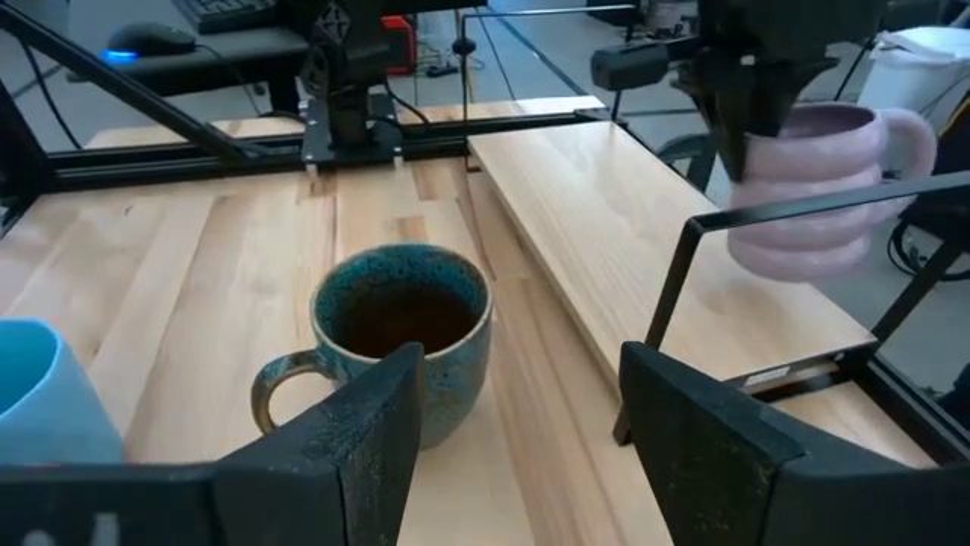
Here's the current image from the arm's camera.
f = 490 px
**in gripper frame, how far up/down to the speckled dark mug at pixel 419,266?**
Move the gripper 4.9 cm down.

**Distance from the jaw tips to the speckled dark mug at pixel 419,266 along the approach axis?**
The speckled dark mug at pixel 419,266: 20.2 cm.

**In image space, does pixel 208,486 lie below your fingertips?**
Yes.

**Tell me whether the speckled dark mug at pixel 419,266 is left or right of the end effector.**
I'd say left.

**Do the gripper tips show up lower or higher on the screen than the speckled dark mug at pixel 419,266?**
The gripper tips are lower in the frame.

